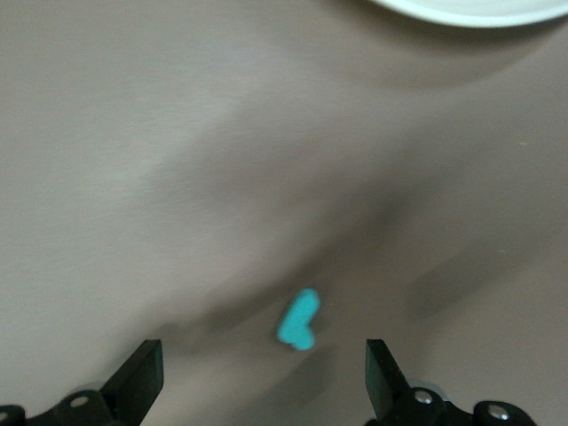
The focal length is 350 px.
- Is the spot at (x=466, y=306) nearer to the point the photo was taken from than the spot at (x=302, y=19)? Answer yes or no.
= no
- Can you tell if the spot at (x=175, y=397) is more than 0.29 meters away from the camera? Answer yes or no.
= no
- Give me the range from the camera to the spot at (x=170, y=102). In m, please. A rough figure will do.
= 0.15
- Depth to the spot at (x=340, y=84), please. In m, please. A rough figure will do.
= 0.15
